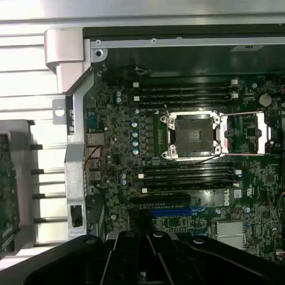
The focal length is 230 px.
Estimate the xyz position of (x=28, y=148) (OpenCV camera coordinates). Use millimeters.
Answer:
(-180, 9, 357)

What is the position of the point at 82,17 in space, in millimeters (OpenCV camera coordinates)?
(-94, -196, 360)

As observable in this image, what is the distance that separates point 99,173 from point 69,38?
0.631 ft

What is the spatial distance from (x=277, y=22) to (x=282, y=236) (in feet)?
1.111

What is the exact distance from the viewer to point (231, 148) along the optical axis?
1.210 ft

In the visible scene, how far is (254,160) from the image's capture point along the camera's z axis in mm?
375

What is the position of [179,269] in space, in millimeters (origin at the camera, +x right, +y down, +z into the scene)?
(12, 43, 80)

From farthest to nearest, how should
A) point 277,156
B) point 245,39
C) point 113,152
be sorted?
1. point 277,156
2. point 113,152
3. point 245,39

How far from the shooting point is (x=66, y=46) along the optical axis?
20.0cm

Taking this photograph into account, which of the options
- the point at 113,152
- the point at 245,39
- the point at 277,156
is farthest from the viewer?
the point at 277,156

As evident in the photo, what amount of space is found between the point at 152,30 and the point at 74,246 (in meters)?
0.185

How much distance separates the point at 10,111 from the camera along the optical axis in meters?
0.356

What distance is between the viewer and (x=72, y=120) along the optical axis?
0.712ft

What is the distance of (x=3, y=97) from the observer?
355mm

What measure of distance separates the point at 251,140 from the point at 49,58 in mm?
313

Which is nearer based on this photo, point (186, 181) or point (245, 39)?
point (245, 39)

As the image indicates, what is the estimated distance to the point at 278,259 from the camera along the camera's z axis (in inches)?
15.05

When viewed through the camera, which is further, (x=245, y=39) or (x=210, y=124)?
(x=210, y=124)

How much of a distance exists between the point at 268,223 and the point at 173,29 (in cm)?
33.4

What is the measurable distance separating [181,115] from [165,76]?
0.206 ft

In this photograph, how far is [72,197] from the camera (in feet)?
0.666

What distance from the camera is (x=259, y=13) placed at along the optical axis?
0.376 m
